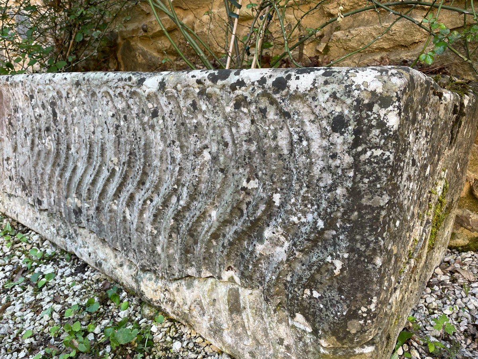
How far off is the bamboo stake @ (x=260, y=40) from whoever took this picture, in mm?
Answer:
It's about 1658 millimeters away.
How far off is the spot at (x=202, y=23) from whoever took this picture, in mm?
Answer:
It's about 1837 millimeters away.
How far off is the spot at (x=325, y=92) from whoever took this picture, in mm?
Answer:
It's about 929 millimeters away.
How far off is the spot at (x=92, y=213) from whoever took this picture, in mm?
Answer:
It's about 1397 millimeters away.
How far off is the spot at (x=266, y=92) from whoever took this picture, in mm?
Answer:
It's about 973 millimeters away.
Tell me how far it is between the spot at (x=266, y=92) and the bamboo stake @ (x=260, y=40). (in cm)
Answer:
Somewhere around 75 centimeters.
